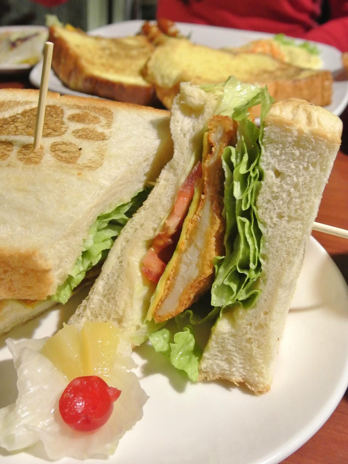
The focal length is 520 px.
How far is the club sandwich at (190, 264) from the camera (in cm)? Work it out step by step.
Endpoints: (319, 107), (201, 380)
Real size ~ 13.3 cm
Apparent size = sqrt((319 - 201)**2 + (380 - 107)**2) = 297 px
Depth = focal length * real size / apparent size = 520 * 13.3 / 297 = 23.3 cm
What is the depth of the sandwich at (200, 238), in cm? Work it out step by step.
Endpoints: (315, 106), (200, 378)
Real size ~ 13.2 cm
Apparent size = sqrt((315 - 200)**2 + (378 - 106)**2) = 295 px
Depth = focal length * real size / apparent size = 520 * 13.2 / 295 = 23.3 cm
